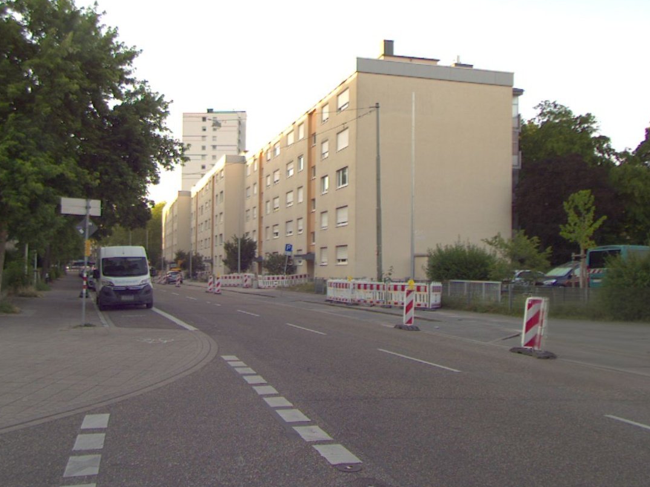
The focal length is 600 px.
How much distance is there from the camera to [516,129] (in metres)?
52.1

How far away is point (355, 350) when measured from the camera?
466 inches

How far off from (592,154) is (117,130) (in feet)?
136

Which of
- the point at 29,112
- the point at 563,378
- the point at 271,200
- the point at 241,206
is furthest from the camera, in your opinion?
the point at 241,206

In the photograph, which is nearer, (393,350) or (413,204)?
(393,350)

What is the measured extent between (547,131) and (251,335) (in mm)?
42647

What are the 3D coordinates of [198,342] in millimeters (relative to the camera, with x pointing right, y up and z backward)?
(-2551, -1903, -11672)

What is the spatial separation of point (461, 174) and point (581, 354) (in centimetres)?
3296

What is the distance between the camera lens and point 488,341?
597 inches

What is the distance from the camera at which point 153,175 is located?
873 inches

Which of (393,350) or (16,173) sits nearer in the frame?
(393,350)

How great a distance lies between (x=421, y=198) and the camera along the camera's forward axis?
44.0m

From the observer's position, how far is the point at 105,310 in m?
20.6

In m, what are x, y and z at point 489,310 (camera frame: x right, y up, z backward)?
(6.27, -2.49, -24.01)

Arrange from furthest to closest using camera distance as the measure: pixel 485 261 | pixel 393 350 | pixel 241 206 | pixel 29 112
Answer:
pixel 241 206 > pixel 485 261 > pixel 29 112 > pixel 393 350

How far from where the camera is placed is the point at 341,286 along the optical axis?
29378 mm

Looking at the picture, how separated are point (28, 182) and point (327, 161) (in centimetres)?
3263

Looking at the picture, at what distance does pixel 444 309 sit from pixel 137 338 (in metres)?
15.1

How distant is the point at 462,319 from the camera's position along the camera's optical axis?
19949 millimetres

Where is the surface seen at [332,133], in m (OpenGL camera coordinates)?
(0.43, 8.11, -46.07)

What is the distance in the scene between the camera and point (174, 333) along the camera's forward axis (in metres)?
13.1

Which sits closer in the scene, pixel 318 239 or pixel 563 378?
pixel 563 378

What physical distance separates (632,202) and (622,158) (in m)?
9.49
